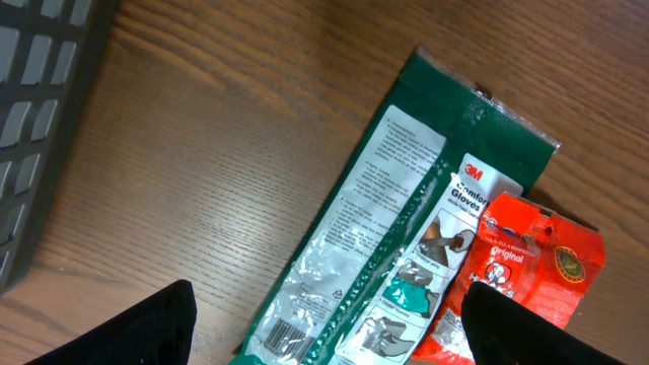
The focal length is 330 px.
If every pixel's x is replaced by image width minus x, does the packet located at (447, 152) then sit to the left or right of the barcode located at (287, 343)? Left
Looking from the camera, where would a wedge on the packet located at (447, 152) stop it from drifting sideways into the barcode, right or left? Left
